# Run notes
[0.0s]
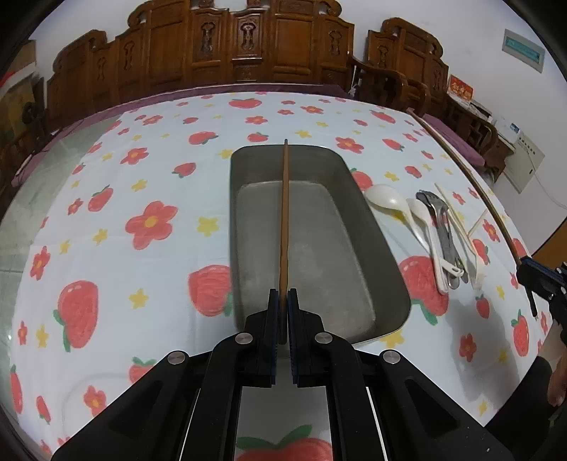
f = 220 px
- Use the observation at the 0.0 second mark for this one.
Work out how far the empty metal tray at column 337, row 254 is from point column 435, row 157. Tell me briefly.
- roughly 42.4 cm
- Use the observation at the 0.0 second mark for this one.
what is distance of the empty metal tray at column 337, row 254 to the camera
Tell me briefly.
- Somewhere near 21.3 cm.
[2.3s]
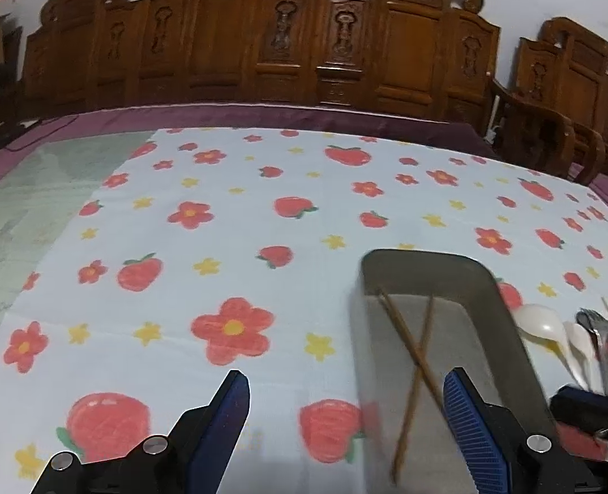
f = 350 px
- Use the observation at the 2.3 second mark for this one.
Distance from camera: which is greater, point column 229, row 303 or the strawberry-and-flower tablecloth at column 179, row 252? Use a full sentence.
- The strawberry-and-flower tablecloth at column 179, row 252 is the more distant one.
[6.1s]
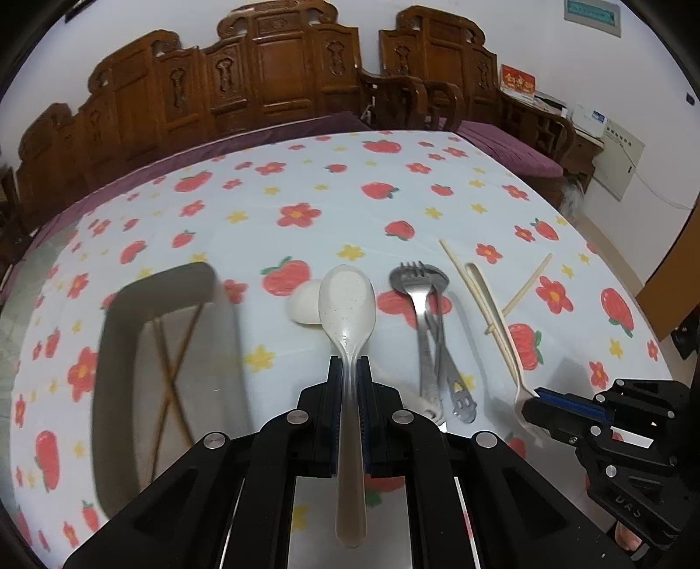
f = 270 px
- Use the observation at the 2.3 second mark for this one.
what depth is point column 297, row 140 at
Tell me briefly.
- About 60.9 cm.
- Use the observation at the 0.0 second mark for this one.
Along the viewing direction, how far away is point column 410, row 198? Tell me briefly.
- Roughly 27.7 cm.
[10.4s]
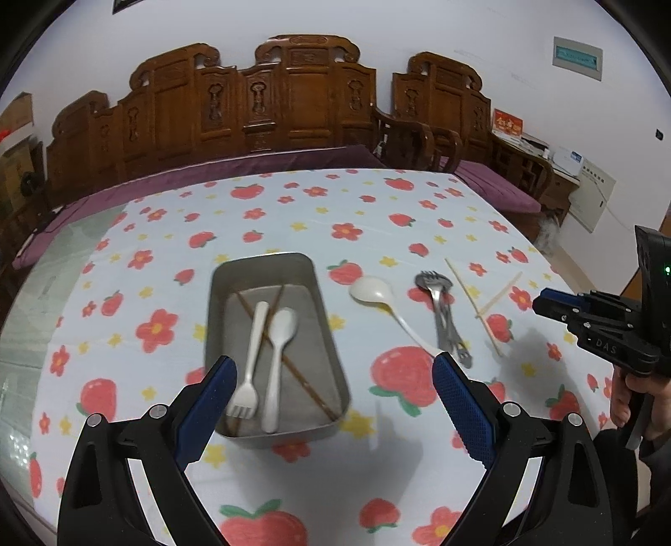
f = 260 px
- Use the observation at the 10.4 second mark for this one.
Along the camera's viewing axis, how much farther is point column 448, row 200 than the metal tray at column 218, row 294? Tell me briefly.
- Approximately 29.9 cm.
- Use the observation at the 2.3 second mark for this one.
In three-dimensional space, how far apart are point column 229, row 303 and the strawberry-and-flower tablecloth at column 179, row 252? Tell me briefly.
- It's about 9.4 cm.
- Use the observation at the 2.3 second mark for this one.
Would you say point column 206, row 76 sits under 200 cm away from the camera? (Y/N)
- Y
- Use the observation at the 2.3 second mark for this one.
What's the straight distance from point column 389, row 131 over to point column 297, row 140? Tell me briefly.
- That's roughly 52.3 cm.
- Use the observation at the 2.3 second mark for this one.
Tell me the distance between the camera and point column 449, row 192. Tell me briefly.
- It's roughly 50.0 cm from the lens.
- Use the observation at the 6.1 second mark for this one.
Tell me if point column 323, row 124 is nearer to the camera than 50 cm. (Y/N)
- N
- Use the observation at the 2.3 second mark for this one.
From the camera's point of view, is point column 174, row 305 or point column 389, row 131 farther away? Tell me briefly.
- point column 389, row 131
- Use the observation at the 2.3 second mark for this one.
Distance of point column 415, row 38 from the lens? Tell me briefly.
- Close to 107.6 cm.
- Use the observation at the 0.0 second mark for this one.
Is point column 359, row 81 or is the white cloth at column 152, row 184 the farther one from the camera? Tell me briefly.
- I think point column 359, row 81.
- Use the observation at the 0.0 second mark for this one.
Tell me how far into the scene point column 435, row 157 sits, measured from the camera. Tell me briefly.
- Looks like 40.2 cm.
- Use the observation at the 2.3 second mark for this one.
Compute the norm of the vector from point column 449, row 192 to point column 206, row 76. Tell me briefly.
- It comes to 106.1 cm.
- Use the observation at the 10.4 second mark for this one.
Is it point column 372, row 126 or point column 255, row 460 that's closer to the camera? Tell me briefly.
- Point column 255, row 460 is nearer.
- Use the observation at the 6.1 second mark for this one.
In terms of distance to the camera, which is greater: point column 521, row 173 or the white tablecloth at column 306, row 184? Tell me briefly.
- Point column 521, row 173, by depth.
